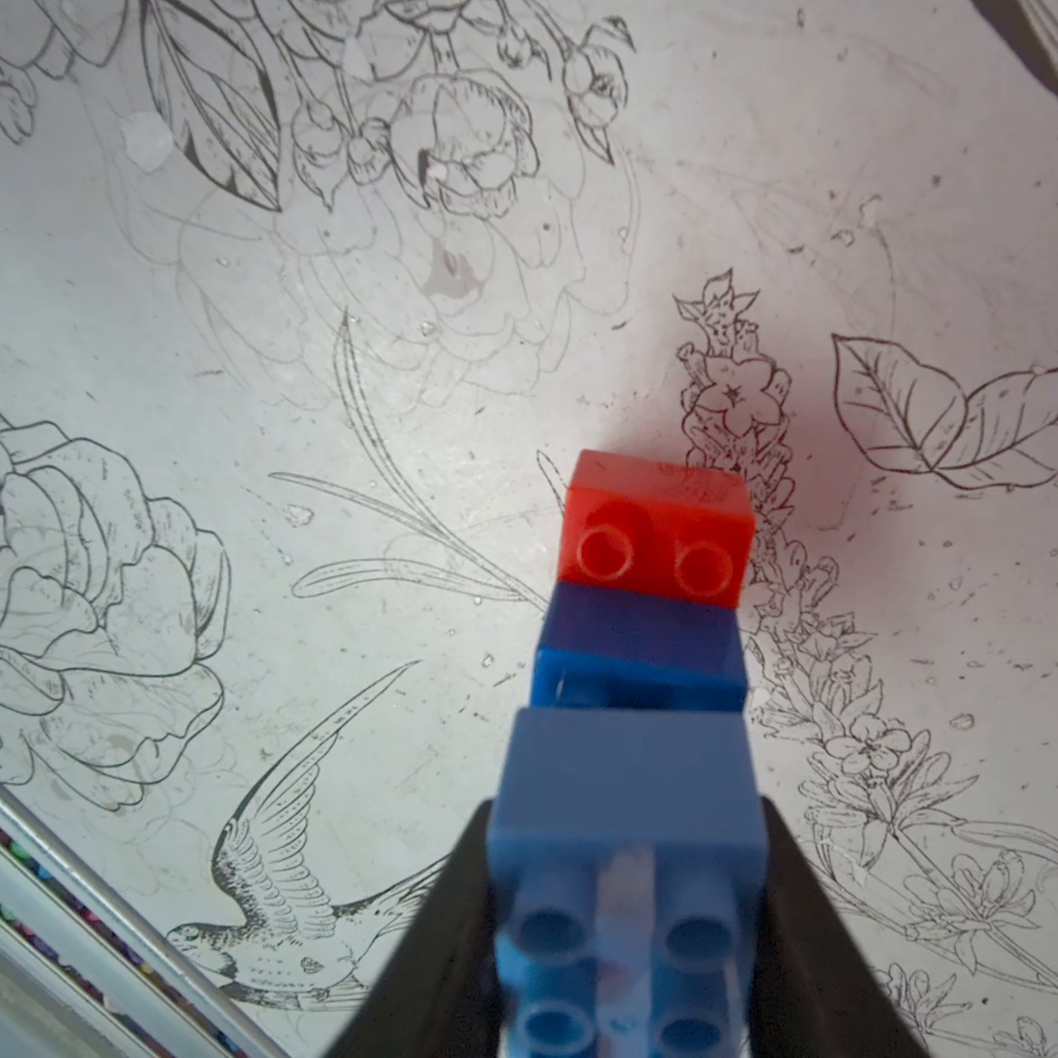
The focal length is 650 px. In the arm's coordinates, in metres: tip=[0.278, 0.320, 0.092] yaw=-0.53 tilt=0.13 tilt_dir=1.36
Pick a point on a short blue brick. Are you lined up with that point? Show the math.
Short blue brick: at (629, 650)
Going straight down, the gripper lands at: (628, 839)
Gap right in the image ≈ -0.001 m
Gap up in the image ≈ 0.023 m
Image right, in the arm's axes = (cos(yaw), sin(yaw)) = (cos(-0.53), sin(-0.53)) = (0.863, -0.506)
Image up, in the arm's axes = (-sin(yaw), cos(yaw)) = (0.506, 0.863)
Move = gap right × image right + gap up × image up = -0.001 × (0.863, -0.506) + 0.023 × (0.506, 0.863) = (0.011, 0.020) m
New position = tip + move = (0.278, 0.320) + (0.011, 0.020) = (0.289, 0.340) m
Length of the move = √(0.011² + 0.020²) = 0.023 m
Lined up (within 0.02 m)? 0.023 ≥ 0.02, so no
